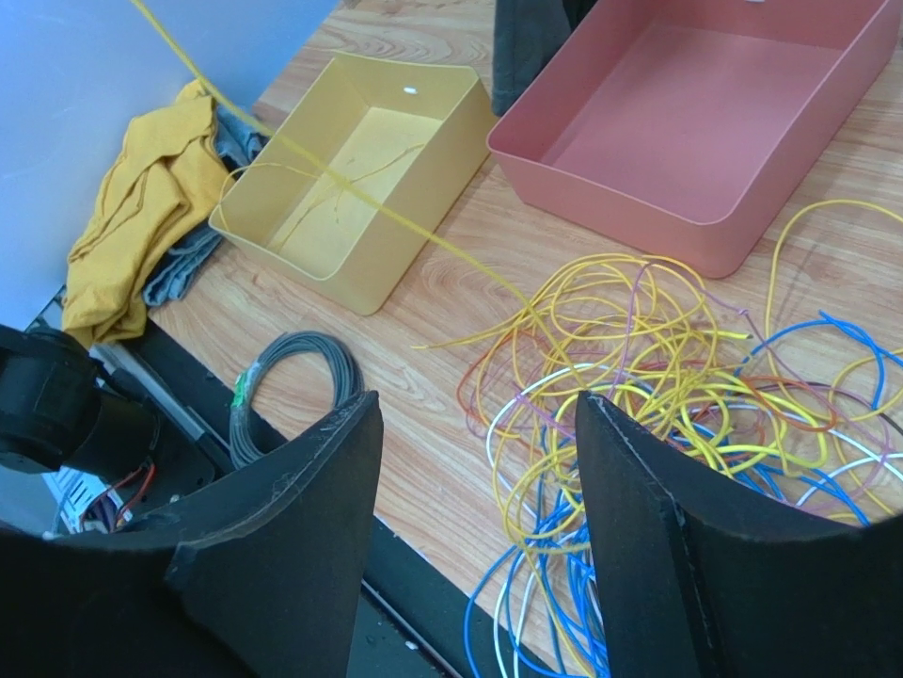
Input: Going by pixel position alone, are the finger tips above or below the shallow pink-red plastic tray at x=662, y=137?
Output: Below.
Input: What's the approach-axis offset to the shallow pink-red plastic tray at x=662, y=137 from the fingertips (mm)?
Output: 304mm.
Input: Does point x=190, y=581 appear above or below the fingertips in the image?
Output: Below.
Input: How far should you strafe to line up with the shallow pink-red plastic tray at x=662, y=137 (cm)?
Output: 13.2cm to the right.
